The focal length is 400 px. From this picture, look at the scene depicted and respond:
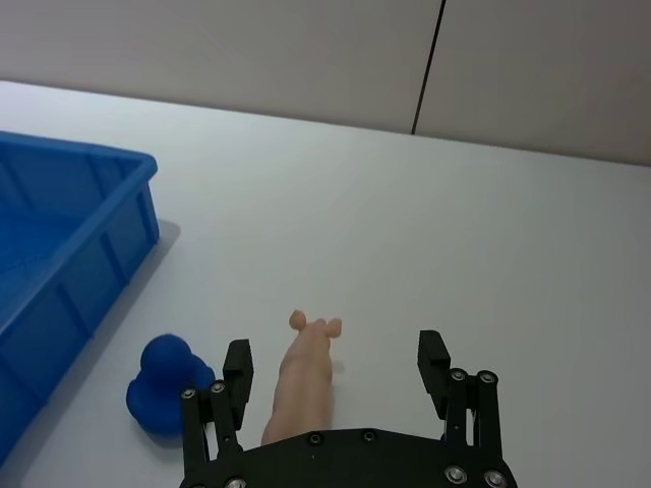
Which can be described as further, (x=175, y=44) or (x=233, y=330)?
(x=175, y=44)

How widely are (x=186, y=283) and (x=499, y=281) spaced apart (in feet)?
0.84

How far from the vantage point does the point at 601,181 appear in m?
0.47

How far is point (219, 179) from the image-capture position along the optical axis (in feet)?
1.36

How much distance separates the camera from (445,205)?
41.1cm

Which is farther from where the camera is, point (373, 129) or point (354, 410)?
point (373, 129)

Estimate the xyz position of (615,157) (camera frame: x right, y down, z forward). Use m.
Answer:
(0.374, -0.112, 0.508)

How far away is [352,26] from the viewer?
1.490ft

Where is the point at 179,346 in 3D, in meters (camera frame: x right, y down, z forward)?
(-0.078, 0.055, 0.217)

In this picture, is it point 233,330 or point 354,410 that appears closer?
point 354,410

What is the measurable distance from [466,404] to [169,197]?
1.082ft

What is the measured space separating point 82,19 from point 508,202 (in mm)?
544

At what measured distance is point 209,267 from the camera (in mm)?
324

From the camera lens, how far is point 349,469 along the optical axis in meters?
0.10

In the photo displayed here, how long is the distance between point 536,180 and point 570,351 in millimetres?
239

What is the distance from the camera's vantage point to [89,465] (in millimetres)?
211

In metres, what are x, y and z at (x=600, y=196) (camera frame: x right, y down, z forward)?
(0.312, -0.054, 0.447)

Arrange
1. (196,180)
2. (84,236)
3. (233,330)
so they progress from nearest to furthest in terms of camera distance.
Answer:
(84,236), (233,330), (196,180)

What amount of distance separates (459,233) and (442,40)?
0.762ft

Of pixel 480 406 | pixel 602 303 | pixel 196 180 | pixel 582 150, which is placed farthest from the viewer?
pixel 582 150

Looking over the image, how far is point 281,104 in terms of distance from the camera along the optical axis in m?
0.53

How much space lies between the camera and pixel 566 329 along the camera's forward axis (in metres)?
0.30

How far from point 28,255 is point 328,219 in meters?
0.25
